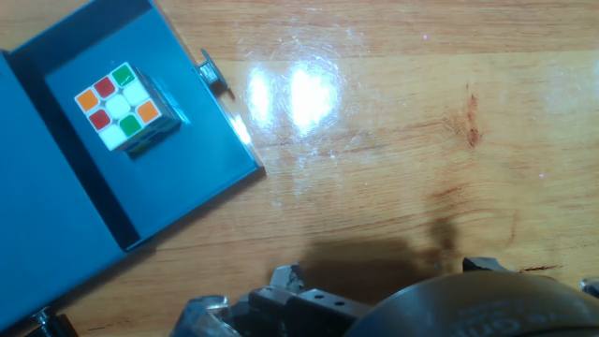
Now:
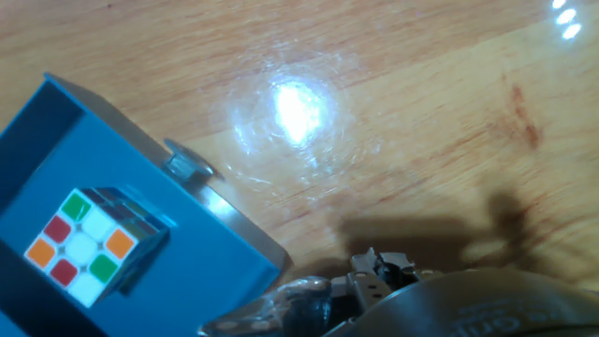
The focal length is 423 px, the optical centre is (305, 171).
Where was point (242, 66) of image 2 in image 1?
[274, 16]
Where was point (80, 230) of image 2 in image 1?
[121, 93]
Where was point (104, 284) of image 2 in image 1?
[127, 137]
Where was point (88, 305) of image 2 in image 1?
[110, 149]
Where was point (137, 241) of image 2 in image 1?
[160, 113]
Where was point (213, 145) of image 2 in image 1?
[234, 69]
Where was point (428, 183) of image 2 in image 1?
[385, 148]
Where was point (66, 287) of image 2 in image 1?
[98, 131]
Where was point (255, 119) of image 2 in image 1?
[272, 60]
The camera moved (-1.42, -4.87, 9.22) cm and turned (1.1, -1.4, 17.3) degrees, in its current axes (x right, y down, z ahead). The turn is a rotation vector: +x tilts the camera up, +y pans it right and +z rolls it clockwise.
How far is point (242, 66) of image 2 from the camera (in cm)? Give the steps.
Match in image 1: (274, 16)
Lens distortion: small
Without the rotation = (274, 16) rotated by (-1.1, 1.4, -17.3) degrees = (241, 40)
Disparity in y = 40 − 66 = -26 px
Pixels from centre = 40 − 171 = -131 px
Depth = (focal length × move down − pixels from centre × move ahead) / disparity = (423 × (-4.87) − (-131) × 9.22) / (-26) = (-2060.01 − (-1207.82)) / (-26) = -852.19 / (-26) = 32.8 cm
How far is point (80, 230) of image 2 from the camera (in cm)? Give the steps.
Match in image 1: (121, 93)
Lens distortion: small
Without the rotation = (121, 93) rotated by (-1.1, 1.4, -17.3) degrees = (120, 158)
Disparity in y = 158 − 230 = -72 px
Pixels from centre = 158 − 171 = -13 px
Depth = (focal length × move down − pixels from centre × move ahead) / disparity = (423 × (-4.87) − (-13) × 9.22) / (-72) = (-2060.01 − (-119.86)) / (-72) = -1940.15 / (-72) = 26.9 cm
